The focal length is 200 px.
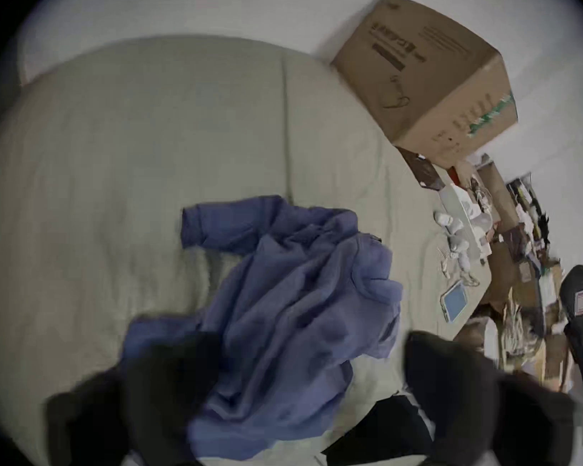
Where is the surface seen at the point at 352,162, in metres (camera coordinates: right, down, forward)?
(0.134, -0.159, 0.423)

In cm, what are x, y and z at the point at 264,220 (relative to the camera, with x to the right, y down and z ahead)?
(-3.4, -1.6, 25.3)

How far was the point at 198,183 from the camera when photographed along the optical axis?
260 millimetres

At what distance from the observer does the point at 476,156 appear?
2.962ft

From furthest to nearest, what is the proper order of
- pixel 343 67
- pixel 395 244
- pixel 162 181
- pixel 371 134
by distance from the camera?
1. pixel 343 67
2. pixel 371 134
3. pixel 395 244
4. pixel 162 181

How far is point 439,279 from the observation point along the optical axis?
1.331 feet

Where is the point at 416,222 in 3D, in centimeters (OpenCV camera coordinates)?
(31.2, -3.0, 44.8)

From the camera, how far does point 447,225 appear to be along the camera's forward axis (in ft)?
1.717

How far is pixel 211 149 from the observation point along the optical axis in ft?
0.949

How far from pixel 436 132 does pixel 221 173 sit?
70.6cm

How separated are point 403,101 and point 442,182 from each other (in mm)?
376

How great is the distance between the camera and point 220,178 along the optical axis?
276mm

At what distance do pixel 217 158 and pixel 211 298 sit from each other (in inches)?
8.02

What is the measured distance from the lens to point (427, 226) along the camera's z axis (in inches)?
18.57

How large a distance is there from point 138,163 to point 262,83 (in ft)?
1.206

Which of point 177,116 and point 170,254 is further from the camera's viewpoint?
point 177,116

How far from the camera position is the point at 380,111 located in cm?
60.7

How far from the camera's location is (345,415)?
0.203 meters

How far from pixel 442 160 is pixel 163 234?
1.034m

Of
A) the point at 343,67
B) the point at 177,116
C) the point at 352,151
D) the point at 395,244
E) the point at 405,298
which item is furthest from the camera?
the point at 343,67

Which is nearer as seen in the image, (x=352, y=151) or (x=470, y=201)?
(x=352, y=151)

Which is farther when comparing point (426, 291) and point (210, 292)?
point (426, 291)

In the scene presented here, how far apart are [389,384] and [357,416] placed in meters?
0.080
